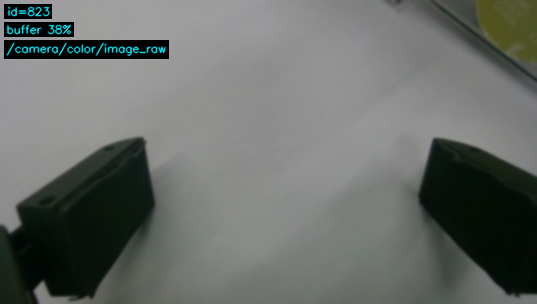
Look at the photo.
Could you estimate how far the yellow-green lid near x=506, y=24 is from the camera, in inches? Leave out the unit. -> 4.2
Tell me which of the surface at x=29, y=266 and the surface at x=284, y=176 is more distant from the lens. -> surface at x=284, y=176
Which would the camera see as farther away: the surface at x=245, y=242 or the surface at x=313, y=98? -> surface at x=313, y=98
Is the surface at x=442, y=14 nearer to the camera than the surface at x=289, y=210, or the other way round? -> surface at x=289, y=210
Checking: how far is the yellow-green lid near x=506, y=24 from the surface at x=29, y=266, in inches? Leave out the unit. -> 6.5
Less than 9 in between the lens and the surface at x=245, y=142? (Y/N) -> Y
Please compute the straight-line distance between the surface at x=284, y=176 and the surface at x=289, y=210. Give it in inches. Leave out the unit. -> 0.5
